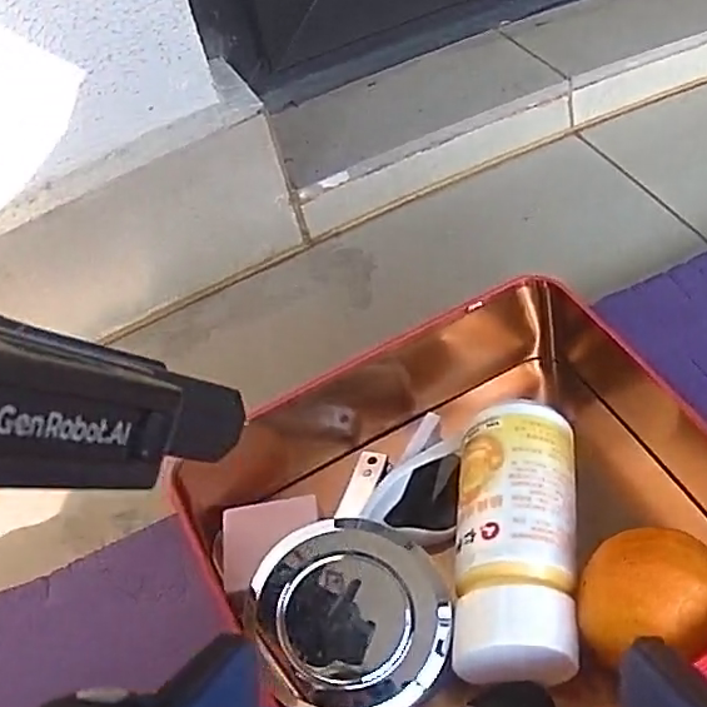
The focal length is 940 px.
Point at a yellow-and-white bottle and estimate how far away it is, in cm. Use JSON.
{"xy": [516, 457], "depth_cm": 35.1}
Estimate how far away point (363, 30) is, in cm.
57.9
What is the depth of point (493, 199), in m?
0.564
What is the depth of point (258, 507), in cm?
39.6
